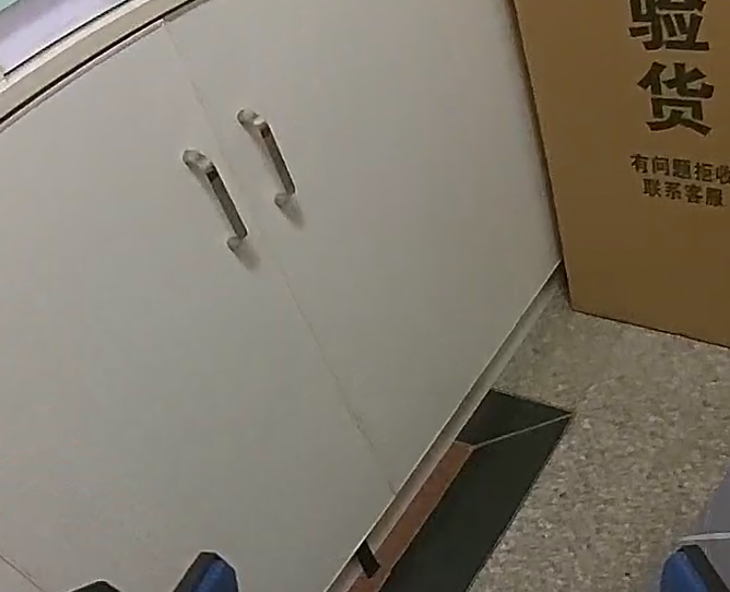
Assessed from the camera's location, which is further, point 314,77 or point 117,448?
point 314,77

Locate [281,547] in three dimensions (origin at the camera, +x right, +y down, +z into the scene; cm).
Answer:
(-10.2, 28.9, 74.3)

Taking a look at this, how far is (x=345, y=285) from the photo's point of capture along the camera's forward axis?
0.758 m

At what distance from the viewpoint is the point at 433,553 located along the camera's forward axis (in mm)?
905

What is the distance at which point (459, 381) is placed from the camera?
0.985 metres

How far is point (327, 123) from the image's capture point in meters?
0.689

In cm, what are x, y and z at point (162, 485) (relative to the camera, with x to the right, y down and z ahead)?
(-19.6, 17.4, 60.2)

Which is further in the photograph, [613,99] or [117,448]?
[613,99]

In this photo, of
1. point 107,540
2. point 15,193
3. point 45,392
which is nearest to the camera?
point 15,193

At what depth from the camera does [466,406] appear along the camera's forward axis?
1039 millimetres

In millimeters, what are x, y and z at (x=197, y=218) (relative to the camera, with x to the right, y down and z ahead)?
(-150, -71, 590)

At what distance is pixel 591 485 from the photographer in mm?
898

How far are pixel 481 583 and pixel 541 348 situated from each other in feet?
1.463

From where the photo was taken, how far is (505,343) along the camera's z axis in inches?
43.19

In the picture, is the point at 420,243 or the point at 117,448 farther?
the point at 420,243

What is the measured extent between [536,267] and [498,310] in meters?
0.131

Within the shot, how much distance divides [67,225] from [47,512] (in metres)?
0.237

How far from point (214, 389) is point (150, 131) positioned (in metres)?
0.251

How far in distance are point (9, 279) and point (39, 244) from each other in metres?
0.036

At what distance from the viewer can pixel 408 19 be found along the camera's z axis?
2.450 feet

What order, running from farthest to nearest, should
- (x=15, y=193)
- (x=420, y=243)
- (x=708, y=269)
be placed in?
(x=708, y=269)
(x=420, y=243)
(x=15, y=193)

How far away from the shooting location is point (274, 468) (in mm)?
717

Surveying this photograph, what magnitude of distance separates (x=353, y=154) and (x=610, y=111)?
1.314ft
